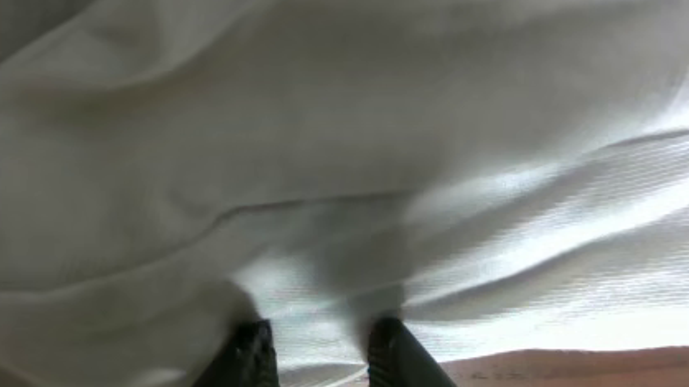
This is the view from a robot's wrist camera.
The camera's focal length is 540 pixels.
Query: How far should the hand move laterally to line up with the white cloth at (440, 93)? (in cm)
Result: right: 1.8cm
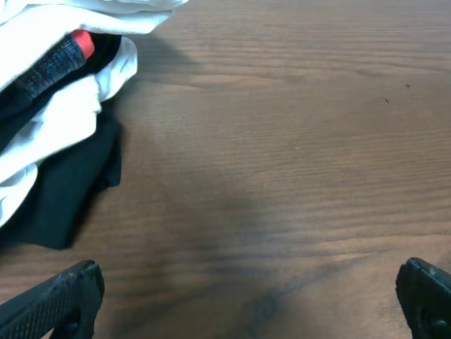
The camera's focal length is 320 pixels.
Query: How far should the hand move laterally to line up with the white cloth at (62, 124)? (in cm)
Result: left: 10.5cm
